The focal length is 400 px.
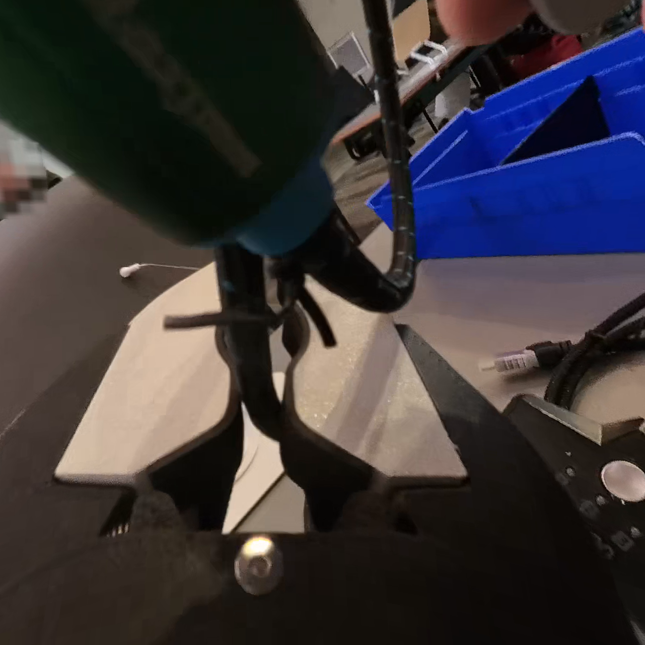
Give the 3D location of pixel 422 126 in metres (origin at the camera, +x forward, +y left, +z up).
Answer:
(4.562, -1.068, 2.243)

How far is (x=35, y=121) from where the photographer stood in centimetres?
3.0

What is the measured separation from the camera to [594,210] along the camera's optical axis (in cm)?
32.5

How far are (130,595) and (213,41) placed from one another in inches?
2.34

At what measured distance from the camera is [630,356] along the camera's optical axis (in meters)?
0.28

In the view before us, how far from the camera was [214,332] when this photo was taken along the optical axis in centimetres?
8.9

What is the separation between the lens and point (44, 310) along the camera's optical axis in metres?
0.35

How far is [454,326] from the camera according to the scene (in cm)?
39.4

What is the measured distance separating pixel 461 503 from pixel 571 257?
1.216 ft

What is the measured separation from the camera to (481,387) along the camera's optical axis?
0.32 m

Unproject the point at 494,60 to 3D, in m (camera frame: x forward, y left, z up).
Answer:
(2.904, -1.173, 1.874)

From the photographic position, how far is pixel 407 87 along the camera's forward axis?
219.8 centimetres

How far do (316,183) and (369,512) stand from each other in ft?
0.15

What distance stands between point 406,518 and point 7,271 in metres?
0.49

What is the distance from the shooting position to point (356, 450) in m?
0.07

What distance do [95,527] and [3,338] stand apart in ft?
1.28

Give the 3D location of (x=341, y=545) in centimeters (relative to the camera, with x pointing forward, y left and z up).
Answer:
(5.5, -0.1, -2.8)

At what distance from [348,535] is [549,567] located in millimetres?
27
